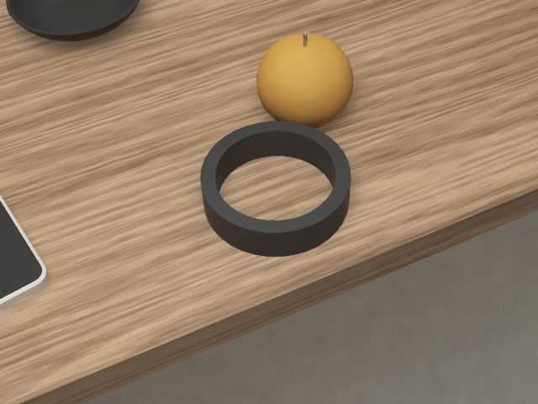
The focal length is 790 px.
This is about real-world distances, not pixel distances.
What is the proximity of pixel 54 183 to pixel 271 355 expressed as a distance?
3.228 feet

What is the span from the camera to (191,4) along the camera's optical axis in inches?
25.79

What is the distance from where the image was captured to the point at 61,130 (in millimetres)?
563

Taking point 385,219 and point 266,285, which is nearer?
point 266,285

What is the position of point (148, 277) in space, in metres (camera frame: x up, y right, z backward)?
(-0.045, -0.073, -0.478)

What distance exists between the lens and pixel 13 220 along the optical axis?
50.0 centimetres

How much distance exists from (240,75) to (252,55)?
0.024 meters

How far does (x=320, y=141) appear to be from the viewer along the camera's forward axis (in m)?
0.514

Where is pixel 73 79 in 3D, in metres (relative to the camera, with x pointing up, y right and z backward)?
(0.092, -0.148, -0.598)

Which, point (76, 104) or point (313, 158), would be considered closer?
point (313, 158)

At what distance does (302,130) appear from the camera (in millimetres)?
522

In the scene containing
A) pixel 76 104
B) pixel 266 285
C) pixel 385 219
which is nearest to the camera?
pixel 266 285

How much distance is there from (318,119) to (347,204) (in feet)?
0.215

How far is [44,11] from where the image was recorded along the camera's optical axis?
647mm

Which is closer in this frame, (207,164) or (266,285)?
(266,285)

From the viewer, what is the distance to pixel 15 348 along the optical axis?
0.449 m

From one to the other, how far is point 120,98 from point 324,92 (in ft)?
0.526

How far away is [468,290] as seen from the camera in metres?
1.536

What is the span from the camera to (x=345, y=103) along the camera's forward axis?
533 mm

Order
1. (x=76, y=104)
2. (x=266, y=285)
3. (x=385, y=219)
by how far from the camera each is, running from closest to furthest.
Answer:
(x=266, y=285), (x=385, y=219), (x=76, y=104)

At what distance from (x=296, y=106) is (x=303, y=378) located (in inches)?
38.75

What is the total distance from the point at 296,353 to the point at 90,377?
41.09 inches

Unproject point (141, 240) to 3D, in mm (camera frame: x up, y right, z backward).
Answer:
(-24, -80, -497)
